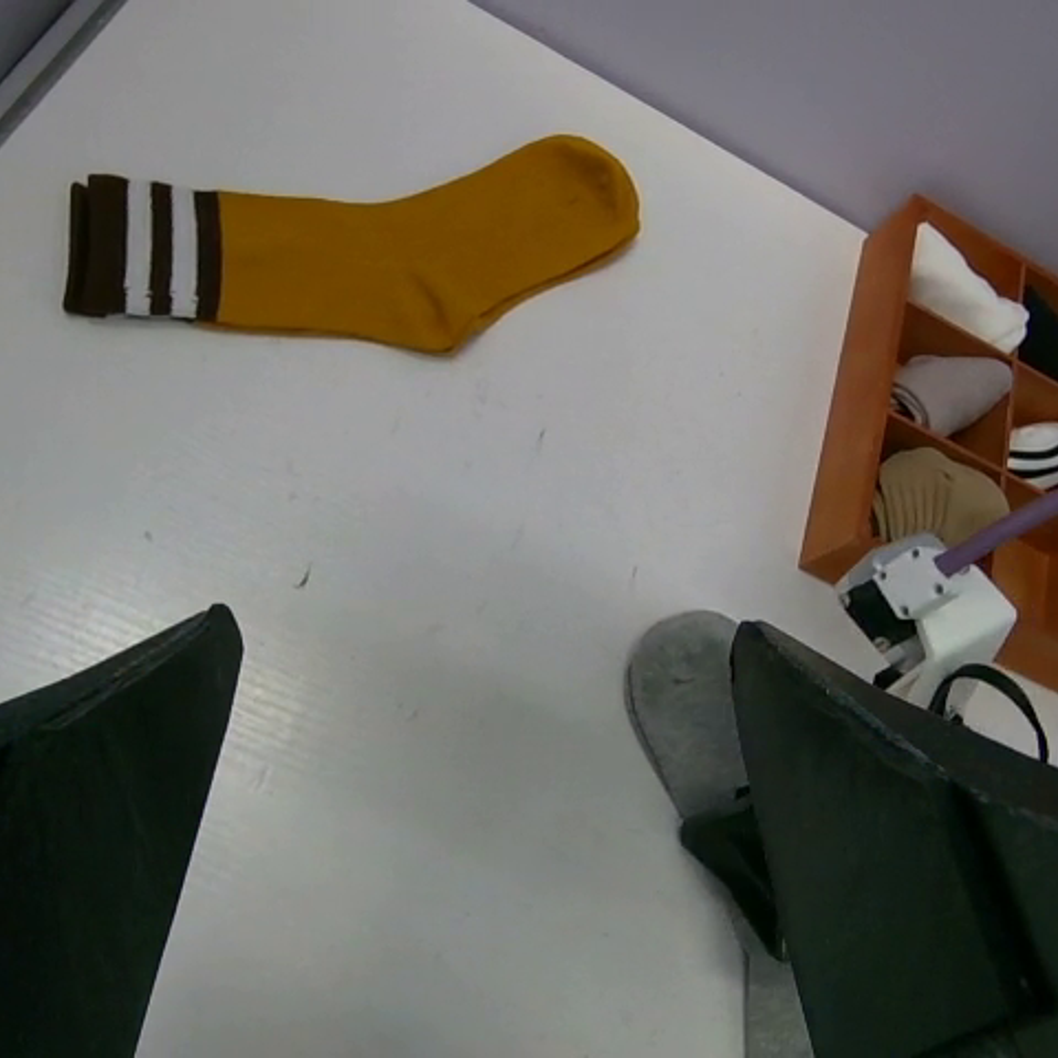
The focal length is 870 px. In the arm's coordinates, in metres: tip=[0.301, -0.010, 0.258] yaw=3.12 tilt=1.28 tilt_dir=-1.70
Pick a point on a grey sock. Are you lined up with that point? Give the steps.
Grey sock: at (679, 666)
Going straight down, the gripper lands at: (306, 779)
Offset right in the image: about 0.179 m
Offset up in the image: about 0.063 m
Image right, in the arm's axes = (cos(yaw), sin(yaw)) = (cos(3.12), sin(3.12)) = (-1.000, 0.022)
Image up, in the arm's axes = (-sin(yaw), cos(yaw)) = (-0.022, -1.000)
Move = offset right * image right + offset up * image up = 0.179 * (-1.000, 0.022) + 0.063 * (-0.022, -1.000) = (-0.180, -0.059) m
Goal = tip + move = (0.301, -0.010) + (-0.180, -0.059) = (0.121, -0.069) m
Distance to move = sqrt((-0.180)^2 + (-0.059)^2) = 0.189 m
Lined up (within 0.02 m)? 0.189 >= 0.02, so no
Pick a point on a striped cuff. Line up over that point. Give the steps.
Striped cuff: at (146, 241)
Going straight down, the gripper lands at: (306, 779)
Offset right in the image: about -0.103 m
Offset up in the image: about 0.242 m
Image right, in the arm's axes = (cos(yaw), sin(yaw)) = (cos(3.12), sin(3.12)) = (-1.000, 0.022)
Image up, in the arm's axes = (-sin(yaw), cos(yaw)) = (-0.022, -1.000)
Move = offset right * image right + offset up * image up = -0.103 * (-1.000, 0.022) + 0.242 * (-0.022, -1.000) = (0.098, -0.244) m
Goal = tip + move = (0.301, -0.010) + (0.098, -0.244) = (0.399, -0.254) m
Distance to move = sqrt(0.098^2 + (-0.244)^2) = 0.263 m
Lined up to begin with (within 0.02 m)? 0.263 >= 0.02, so no
